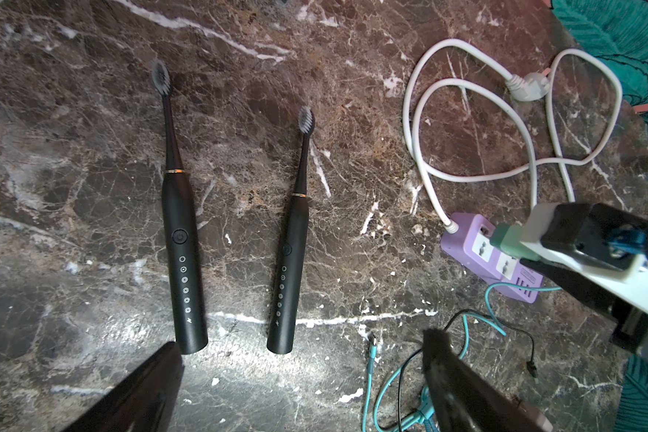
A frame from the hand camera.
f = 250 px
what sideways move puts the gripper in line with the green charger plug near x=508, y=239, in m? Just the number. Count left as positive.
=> -0.218
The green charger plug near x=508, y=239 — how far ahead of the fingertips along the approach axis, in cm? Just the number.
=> 15.9
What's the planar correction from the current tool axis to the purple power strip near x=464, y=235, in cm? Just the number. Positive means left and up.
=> -19.1, -6.2
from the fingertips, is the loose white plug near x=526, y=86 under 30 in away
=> Yes.
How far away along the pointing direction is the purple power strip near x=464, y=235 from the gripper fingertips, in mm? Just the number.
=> 185
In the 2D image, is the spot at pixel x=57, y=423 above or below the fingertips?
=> Below.
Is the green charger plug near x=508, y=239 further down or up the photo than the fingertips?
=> Up.
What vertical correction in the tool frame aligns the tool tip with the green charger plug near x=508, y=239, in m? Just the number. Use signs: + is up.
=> -0.051
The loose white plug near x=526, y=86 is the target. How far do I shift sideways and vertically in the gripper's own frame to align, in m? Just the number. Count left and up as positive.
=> -0.303, 0.082
